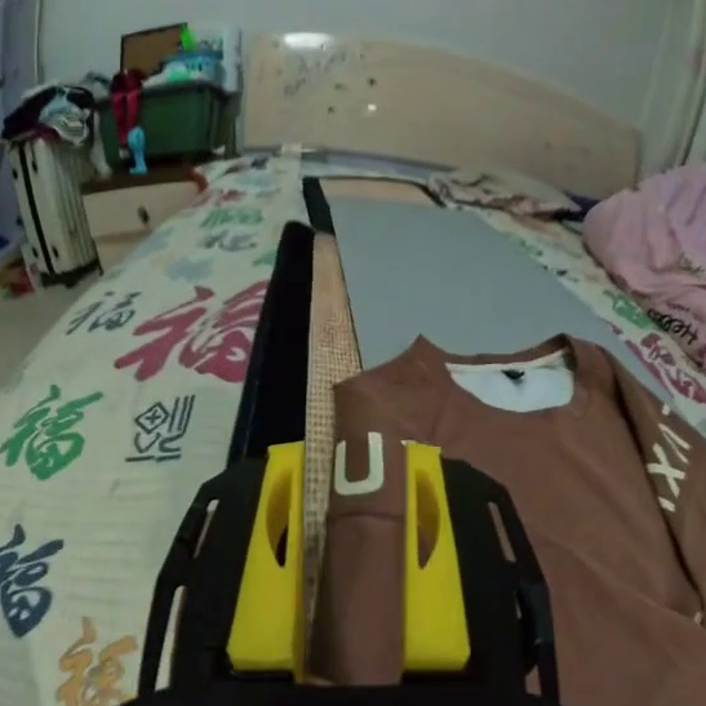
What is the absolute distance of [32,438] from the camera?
36.2cm

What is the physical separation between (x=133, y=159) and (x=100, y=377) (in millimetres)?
1762

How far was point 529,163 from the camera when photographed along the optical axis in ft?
7.156

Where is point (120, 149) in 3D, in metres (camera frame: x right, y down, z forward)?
(-1.214, -1.173, 1.609)

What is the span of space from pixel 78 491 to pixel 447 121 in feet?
8.283

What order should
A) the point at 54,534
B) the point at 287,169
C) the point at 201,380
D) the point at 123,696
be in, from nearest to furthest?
the point at 123,696, the point at 54,534, the point at 201,380, the point at 287,169

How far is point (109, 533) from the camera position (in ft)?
0.868

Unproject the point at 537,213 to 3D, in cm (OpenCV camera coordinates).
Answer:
(89.9, -73.4, 165.2)

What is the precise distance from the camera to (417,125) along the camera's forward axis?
2055 mm

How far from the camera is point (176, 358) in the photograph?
0.508 metres

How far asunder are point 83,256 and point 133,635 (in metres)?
2.372

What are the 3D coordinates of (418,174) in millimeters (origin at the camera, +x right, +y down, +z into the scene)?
(403, -1140, 2190)

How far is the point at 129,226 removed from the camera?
62.40 inches

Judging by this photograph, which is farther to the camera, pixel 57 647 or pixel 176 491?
pixel 176 491

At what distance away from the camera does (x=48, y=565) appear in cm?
22.7

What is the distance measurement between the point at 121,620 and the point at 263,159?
236.2 centimetres

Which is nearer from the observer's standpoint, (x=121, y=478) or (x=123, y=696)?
(x=123, y=696)

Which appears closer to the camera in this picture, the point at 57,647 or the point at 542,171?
the point at 57,647

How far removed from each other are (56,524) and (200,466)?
0.172 m

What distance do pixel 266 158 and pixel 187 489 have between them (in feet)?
7.351

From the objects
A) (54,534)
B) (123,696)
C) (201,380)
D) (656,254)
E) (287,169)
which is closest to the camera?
(123,696)

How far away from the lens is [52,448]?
0.350 metres

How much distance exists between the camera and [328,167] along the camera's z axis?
2.142 m
